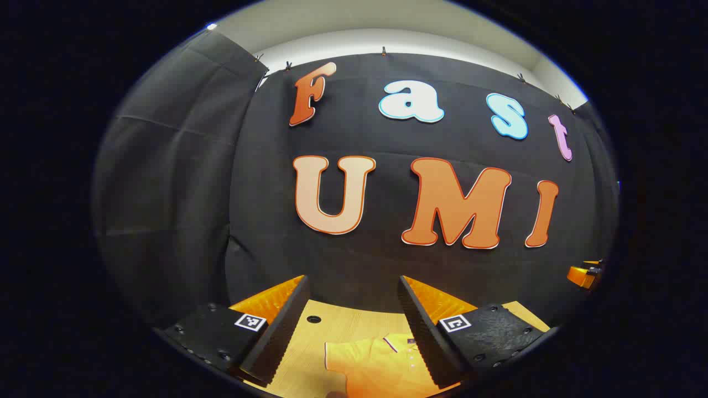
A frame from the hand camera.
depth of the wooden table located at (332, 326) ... 0.50 m
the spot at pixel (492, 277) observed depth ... 0.45 m
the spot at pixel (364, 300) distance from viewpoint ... 0.64 m
